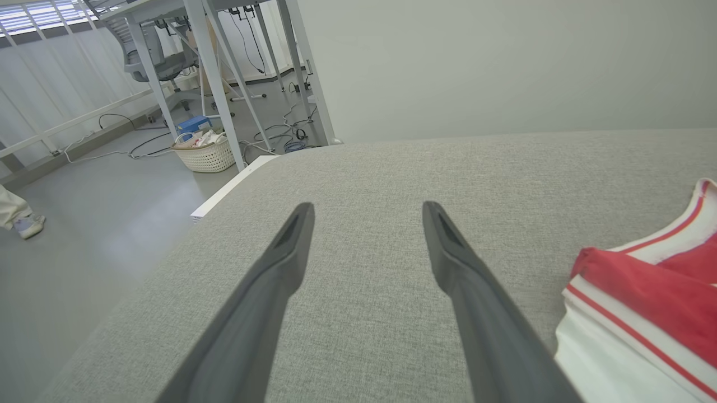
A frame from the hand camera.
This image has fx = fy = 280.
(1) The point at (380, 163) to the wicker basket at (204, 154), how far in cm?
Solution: 121.2
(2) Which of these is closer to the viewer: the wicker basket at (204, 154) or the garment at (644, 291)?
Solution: garment
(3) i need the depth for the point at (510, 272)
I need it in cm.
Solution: 19.9
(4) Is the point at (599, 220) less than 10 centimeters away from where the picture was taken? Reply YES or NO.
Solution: NO
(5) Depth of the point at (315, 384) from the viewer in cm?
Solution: 17.2
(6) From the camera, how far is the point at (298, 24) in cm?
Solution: 61.6
